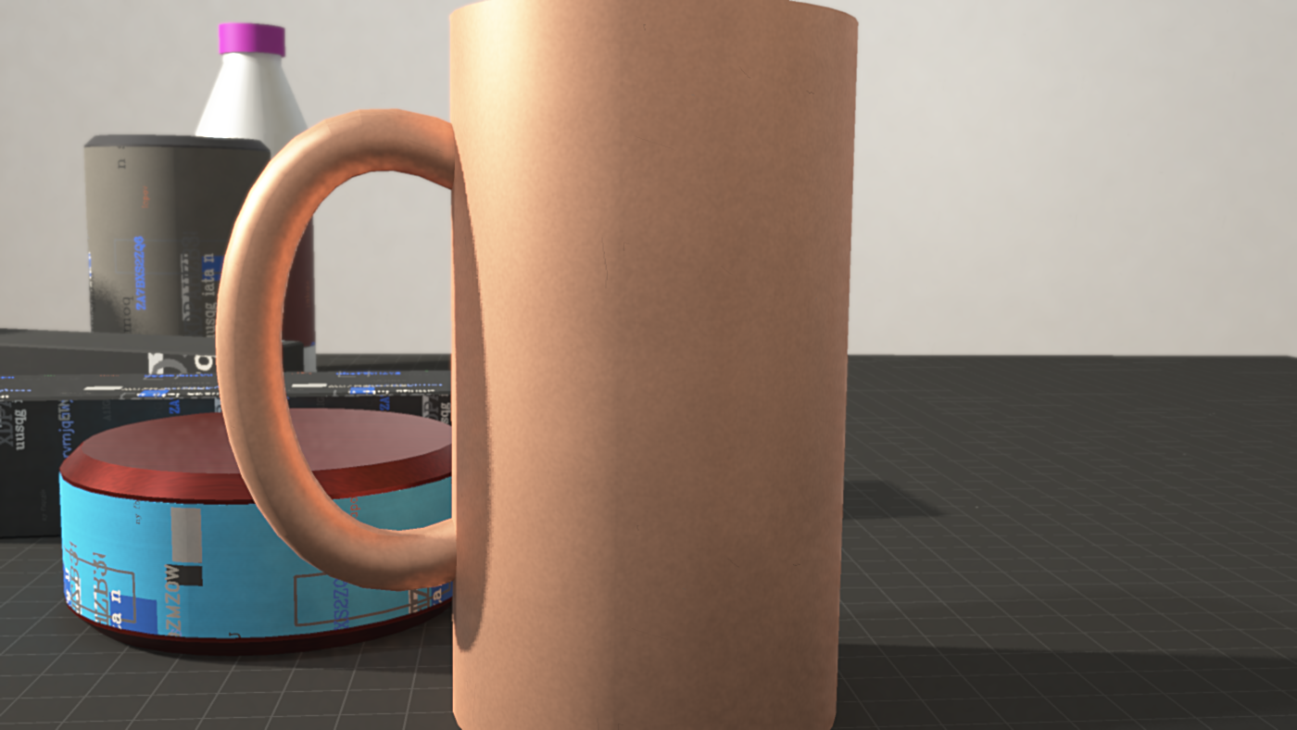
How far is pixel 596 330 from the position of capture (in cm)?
18.7

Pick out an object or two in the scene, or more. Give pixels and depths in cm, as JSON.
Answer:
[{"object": "mug", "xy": [604, 359], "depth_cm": 18.7}]

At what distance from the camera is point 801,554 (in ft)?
0.66

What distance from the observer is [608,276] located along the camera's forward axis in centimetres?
18.6

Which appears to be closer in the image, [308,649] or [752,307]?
[752,307]

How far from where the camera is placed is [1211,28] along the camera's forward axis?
2.32 metres

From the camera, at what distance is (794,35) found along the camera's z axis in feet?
0.62

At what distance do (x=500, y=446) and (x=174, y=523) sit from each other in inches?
3.10

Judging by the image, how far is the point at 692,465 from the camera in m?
0.19

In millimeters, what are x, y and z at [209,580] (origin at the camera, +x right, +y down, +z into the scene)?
(-81, 40, 240)

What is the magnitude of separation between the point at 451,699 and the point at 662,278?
3.50 inches

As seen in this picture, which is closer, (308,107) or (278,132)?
(278,132)

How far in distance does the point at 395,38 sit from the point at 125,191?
256.5 centimetres

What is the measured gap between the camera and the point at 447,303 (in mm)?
2986

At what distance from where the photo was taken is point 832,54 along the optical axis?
19.5 centimetres

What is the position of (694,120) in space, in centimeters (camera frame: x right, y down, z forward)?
(0.6, -3.4, 18.3)

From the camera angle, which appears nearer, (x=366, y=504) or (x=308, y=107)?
(x=366, y=504)

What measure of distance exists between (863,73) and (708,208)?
2.48 metres
